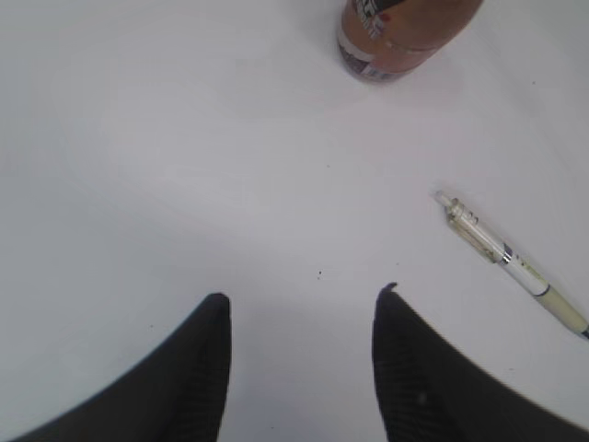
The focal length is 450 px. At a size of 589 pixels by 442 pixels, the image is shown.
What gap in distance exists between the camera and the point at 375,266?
284mm

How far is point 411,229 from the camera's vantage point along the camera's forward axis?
28.9 cm

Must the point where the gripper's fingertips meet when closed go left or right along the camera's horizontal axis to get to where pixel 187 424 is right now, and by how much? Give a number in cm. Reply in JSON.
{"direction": "left", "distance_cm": 2.0}

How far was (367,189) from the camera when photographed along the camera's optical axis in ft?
0.937

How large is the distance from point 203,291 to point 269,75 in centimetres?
13.6

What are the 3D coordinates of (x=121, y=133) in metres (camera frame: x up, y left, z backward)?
(0.042, 0.100, -0.262)

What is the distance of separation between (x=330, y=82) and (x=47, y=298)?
0.680 feet

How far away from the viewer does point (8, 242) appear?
0.250m

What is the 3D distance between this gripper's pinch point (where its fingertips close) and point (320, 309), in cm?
16.0

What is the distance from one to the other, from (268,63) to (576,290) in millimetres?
252

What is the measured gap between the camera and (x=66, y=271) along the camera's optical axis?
25.4 cm

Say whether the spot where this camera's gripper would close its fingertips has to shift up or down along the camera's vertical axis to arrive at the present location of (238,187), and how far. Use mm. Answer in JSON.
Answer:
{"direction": "up", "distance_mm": 43}

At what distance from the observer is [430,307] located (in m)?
0.289

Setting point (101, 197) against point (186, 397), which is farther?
point (101, 197)

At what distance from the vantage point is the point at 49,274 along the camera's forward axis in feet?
0.830

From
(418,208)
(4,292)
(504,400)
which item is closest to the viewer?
(504,400)

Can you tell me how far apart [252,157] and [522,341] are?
0.695 feet

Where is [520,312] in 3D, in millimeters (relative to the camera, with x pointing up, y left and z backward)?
(-70, -148, -299)

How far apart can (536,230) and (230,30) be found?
235 mm

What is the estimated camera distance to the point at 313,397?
0.897 ft

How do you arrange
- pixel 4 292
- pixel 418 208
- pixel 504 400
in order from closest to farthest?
pixel 504 400, pixel 4 292, pixel 418 208

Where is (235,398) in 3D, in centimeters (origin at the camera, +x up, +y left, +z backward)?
(-11.2, 3.5, -26.6)

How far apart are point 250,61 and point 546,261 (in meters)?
0.232

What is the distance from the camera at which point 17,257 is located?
9.87 inches

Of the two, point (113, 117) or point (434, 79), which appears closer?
point (113, 117)

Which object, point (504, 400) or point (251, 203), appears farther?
point (251, 203)

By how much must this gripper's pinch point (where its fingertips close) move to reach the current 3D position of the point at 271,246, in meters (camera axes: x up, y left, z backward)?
(0.007, 0.017, -0.153)
